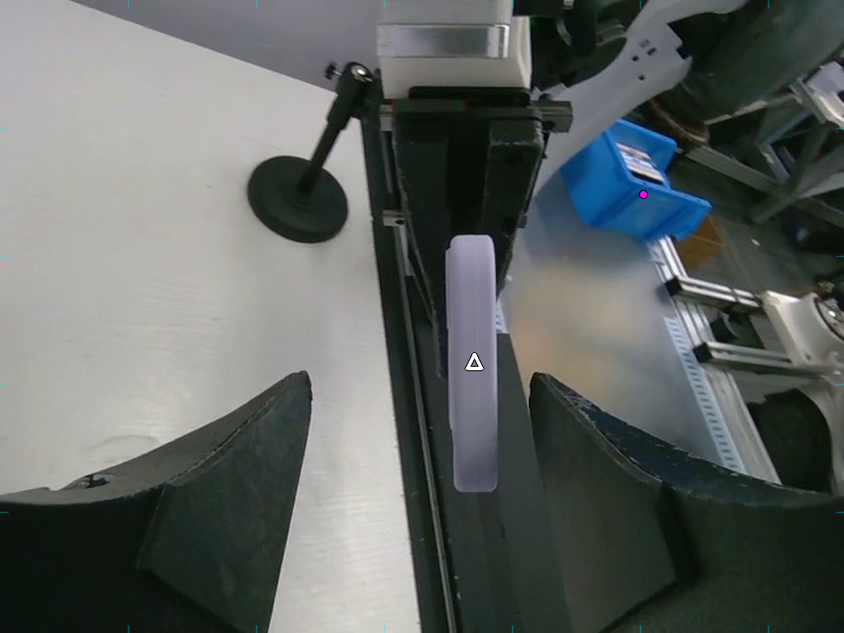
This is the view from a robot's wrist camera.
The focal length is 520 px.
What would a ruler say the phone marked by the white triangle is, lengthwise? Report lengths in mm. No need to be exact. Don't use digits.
seventy-two millimetres
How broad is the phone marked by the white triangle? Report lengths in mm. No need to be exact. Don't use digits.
fourteen millimetres
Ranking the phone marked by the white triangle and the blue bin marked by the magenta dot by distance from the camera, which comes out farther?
the blue bin
